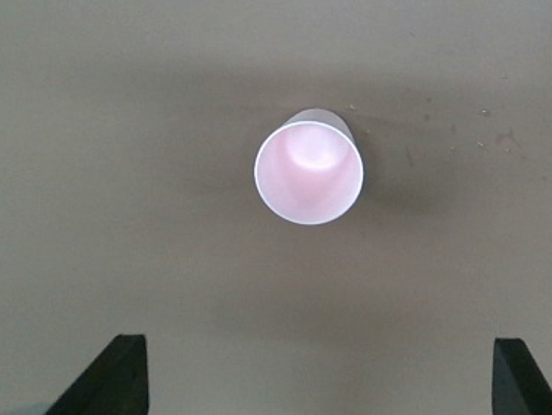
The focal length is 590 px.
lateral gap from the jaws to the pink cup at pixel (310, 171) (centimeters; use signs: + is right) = -3.1
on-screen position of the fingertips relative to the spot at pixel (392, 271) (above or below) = below
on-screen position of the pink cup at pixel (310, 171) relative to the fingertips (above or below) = above
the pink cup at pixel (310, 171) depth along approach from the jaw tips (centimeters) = 32.8
